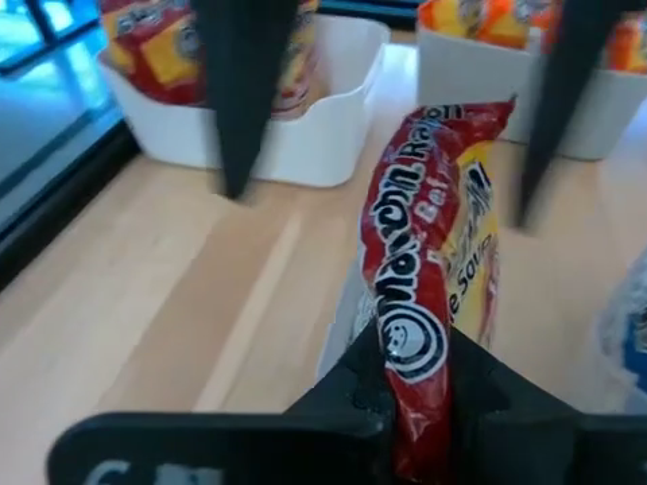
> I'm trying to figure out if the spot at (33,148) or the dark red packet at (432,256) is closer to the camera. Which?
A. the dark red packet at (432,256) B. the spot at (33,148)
A. the dark red packet at (432,256)
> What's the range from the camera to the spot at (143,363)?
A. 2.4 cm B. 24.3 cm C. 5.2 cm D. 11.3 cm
B. 24.3 cm
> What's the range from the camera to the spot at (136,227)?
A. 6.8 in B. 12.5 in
B. 12.5 in
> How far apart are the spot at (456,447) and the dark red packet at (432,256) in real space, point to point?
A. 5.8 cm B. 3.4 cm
B. 3.4 cm
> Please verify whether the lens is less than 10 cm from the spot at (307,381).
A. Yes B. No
B. No
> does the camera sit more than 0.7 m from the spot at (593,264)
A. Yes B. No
B. No
